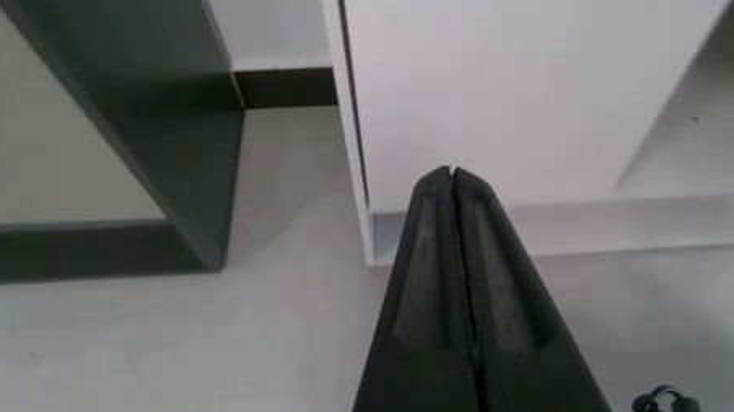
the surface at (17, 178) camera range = 459 millimeters
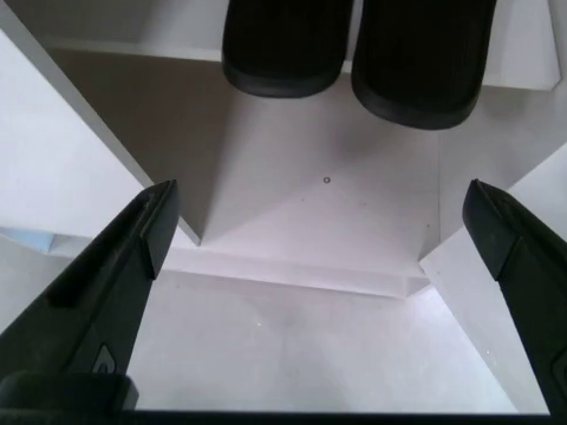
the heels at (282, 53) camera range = 215 millimeters
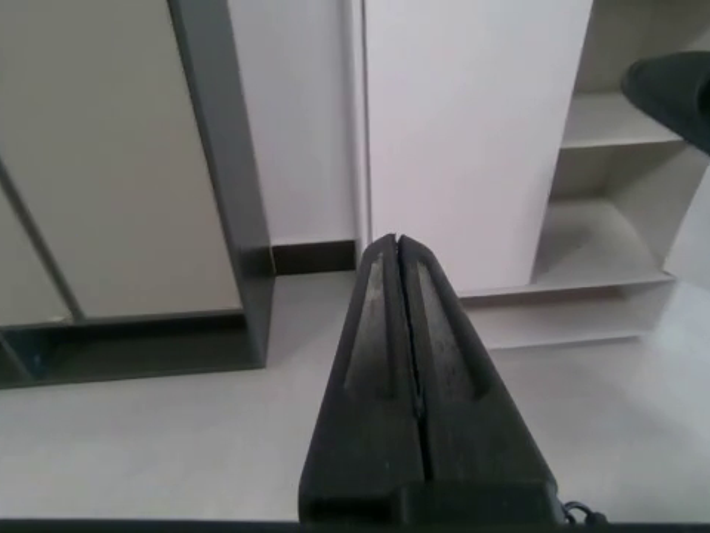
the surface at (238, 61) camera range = 759 millimeters
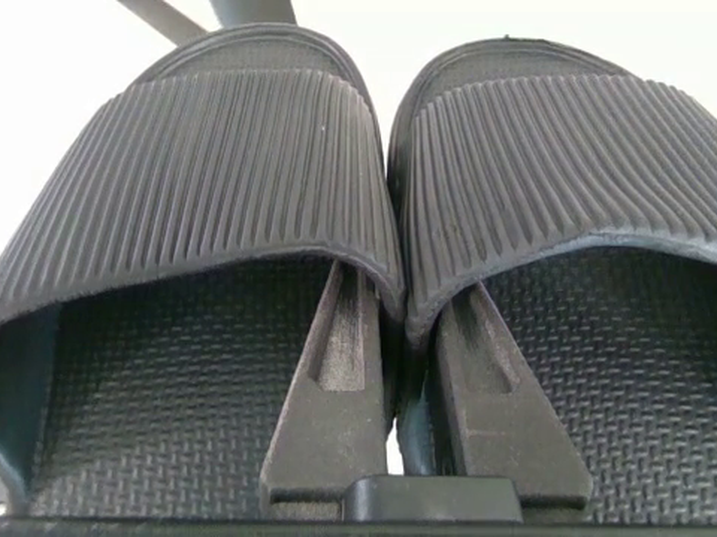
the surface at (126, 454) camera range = 100 millimeters
